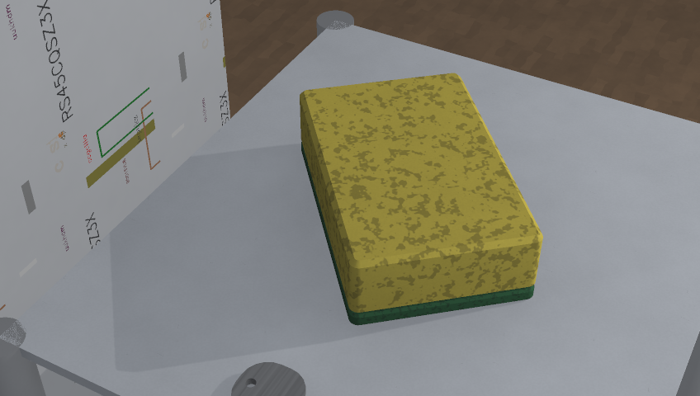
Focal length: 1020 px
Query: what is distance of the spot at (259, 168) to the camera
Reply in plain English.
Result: I'd estimate 455 millimetres.
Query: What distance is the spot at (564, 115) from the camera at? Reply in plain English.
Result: It's 486 millimetres away.
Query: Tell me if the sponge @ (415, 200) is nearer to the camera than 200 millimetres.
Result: no
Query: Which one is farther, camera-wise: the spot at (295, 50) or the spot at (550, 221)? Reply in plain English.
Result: The farther one is the spot at (295, 50).
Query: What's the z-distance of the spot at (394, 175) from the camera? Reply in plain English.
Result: 399 millimetres or so.
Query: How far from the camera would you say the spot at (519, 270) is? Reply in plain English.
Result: 381 millimetres.
